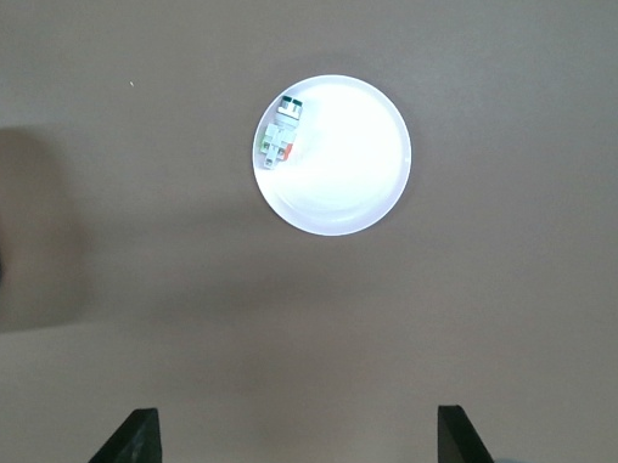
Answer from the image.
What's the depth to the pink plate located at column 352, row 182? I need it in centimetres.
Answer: 56.8 cm
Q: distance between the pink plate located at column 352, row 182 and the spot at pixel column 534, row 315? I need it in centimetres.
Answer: 28.7 cm
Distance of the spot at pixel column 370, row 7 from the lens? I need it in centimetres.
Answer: 53.3 cm
